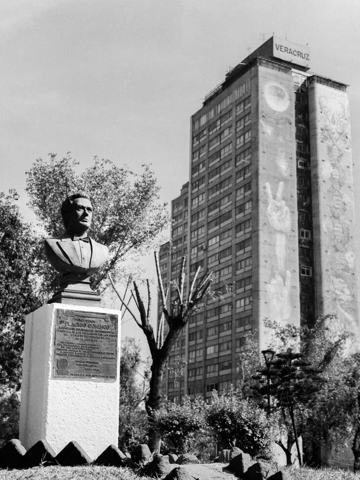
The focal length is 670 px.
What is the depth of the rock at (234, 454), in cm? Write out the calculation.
Edge pixels: (228, 461), (242, 451)
True span ≈ 27.4 cm
Apparent span = √((242 - 228)² + (461 - 451)²) = 17 px
Depth = focal length × true span / apparent span = 670 × 27.4 / 17 = 1079.9 cm
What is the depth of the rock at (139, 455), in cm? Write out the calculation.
Edge pixels: (130, 454), (151, 454)
True span ≈ 28.8 cm
Apparent span = 151 - 130 = 21 px
Depth = focal length × true span / apparent span = 670 × 28.8 / 21 = 918.9 cm
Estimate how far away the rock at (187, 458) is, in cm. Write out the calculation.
Edge pixels: (176, 461), (199, 460)
True span ≈ 34.9 cm
Apparent span = √((199 - 176)² + (461 - 460)²) = 23 px
Depth = focal length × true span / apparent span = 670 × 34.9 / 23 = 1016.7 cm
